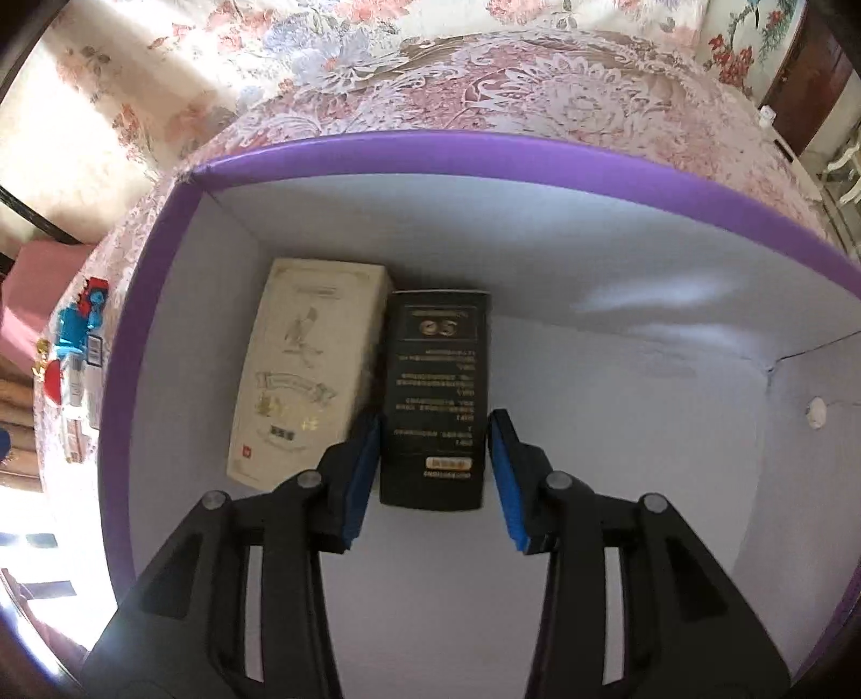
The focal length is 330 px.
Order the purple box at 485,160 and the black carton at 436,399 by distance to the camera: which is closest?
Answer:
purple box
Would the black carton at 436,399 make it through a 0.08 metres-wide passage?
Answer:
Yes
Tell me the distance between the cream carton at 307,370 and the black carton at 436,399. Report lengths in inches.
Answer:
1.9
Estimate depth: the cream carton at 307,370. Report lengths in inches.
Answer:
4.5
